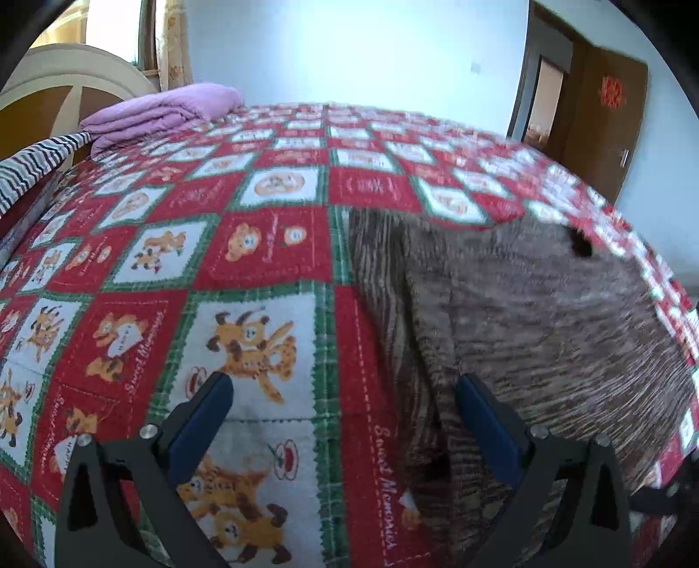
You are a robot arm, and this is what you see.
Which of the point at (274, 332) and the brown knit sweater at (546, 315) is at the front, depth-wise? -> point at (274, 332)
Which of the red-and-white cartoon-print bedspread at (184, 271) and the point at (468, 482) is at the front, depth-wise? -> point at (468, 482)
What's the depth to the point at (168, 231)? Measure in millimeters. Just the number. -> 200
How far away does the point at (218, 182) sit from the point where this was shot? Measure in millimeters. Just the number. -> 261
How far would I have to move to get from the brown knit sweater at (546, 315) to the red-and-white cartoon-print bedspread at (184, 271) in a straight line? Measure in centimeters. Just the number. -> 27.0
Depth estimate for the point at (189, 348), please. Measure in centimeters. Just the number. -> 12.6
